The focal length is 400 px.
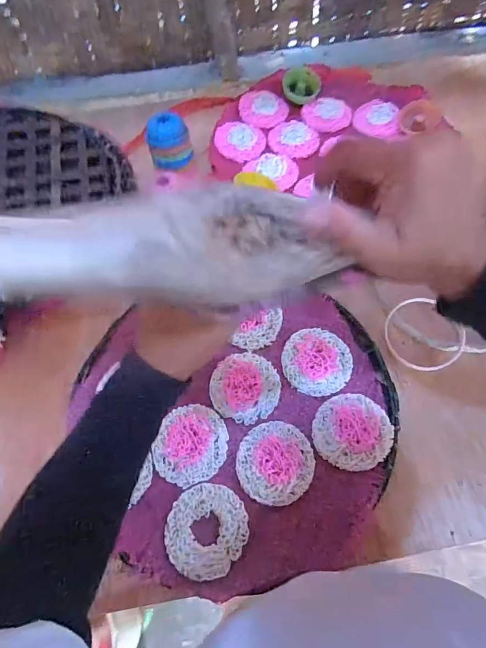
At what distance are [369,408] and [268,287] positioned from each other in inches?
10.80

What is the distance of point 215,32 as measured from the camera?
28.46 inches

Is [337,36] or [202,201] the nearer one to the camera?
[202,201]

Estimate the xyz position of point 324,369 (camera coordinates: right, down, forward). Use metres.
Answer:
(0.093, 0.052, 0.446)

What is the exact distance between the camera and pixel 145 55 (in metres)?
0.831

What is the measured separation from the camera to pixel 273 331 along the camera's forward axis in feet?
1.566

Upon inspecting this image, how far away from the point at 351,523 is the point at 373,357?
178mm

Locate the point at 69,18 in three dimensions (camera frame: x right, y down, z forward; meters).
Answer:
(-0.319, -0.562, 0.759)

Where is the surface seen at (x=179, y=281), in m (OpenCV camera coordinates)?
(-0.029, -0.019, 0.187)

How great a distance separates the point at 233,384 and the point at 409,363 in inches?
8.17

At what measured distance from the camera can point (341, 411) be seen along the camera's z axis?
1.393 feet

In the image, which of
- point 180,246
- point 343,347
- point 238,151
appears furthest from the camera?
point 238,151

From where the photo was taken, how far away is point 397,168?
0.198 metres

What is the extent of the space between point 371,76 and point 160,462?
28.32 inches

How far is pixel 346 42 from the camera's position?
2.762ft

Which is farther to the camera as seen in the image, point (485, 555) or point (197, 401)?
point (485, 555)

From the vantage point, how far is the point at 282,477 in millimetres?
397

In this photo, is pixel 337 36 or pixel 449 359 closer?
pixel 449 359

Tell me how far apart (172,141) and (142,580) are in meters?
0.534

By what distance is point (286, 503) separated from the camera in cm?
38.6

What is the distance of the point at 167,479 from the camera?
0.406 m

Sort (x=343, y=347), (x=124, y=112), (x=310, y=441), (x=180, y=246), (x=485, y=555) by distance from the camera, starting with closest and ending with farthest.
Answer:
(x=180, y=246) < (x=310, y=441) < (x=343, y=347) < (x=124, y=112) < (x=485, y=555)

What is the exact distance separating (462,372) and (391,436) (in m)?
0.123
